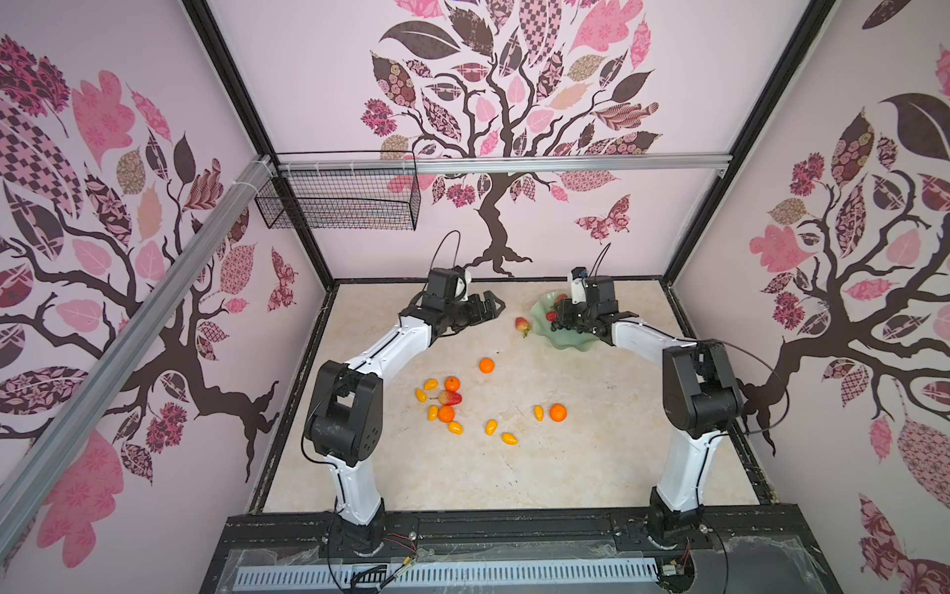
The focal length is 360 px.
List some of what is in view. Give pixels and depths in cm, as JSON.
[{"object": "orange bottom of cluster", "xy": [446, 414], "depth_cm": 90.6}, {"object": "black base frame", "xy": [736, 549], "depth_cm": 74.0}, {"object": "orange at centre back", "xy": [487, 365], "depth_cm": 99.4}, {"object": "black wire basket", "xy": [336, 191], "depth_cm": 95.8}, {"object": "orange front right", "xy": [557, 412], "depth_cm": 91.3}]
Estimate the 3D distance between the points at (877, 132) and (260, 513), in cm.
141.6
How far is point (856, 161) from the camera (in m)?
0.650
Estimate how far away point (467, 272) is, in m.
1.250
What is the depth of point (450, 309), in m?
0.772
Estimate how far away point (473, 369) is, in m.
1.011
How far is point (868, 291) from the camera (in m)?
0.635
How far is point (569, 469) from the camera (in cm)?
84.6
